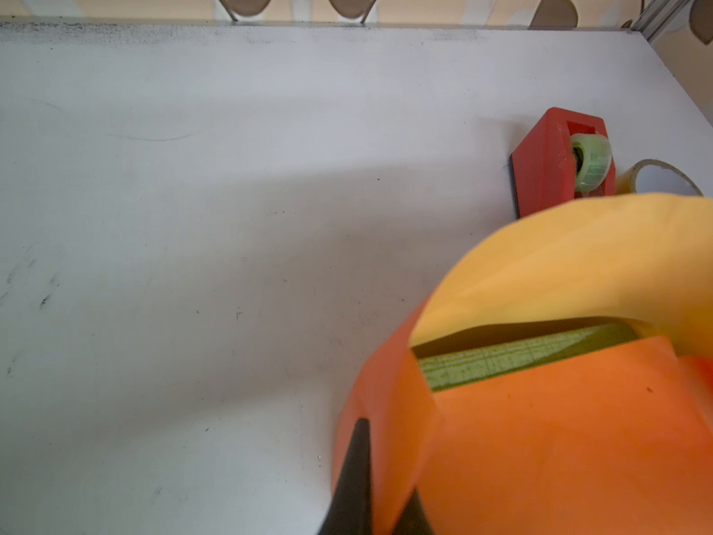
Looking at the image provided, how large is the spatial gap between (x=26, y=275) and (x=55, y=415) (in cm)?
9.7

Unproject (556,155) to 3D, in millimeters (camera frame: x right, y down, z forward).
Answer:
(179, -93, 253)

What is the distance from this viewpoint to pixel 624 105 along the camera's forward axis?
15.44 inches

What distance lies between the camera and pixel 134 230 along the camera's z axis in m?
0.25

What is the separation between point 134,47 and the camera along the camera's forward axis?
1.053 ft

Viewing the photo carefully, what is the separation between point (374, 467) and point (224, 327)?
0.19 metres

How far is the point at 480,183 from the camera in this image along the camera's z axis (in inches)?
12.11

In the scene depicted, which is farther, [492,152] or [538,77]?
[538,77]

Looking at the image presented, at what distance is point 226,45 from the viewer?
1.110ft

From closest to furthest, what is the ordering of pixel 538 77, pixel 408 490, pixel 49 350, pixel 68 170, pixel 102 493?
1. pixel 408 490
2. pixel 102 493
3. pixel 49 350
4. pixel 68 170
5. pixel 538 77

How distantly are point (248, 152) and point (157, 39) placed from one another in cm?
16.8

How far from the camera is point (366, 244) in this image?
0.875ft

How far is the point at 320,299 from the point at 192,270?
10.1cm

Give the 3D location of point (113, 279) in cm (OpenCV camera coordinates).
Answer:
(-17.8, 0.8, 23.4)

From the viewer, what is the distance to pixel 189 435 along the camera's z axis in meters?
0.20

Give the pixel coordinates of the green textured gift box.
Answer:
(520,359)

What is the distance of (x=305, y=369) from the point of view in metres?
0.23

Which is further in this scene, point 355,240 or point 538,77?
point 538,77
